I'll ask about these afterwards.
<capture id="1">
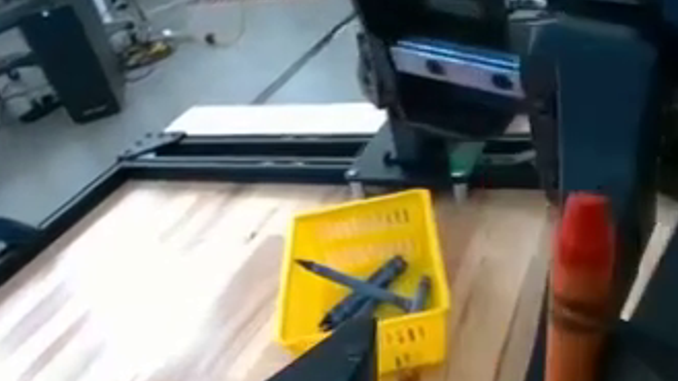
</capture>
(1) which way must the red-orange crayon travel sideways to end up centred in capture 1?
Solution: Left
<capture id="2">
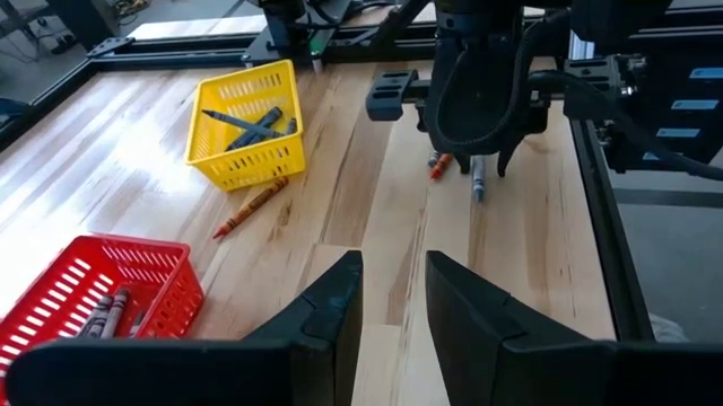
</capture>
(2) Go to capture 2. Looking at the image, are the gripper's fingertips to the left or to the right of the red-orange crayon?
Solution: Right
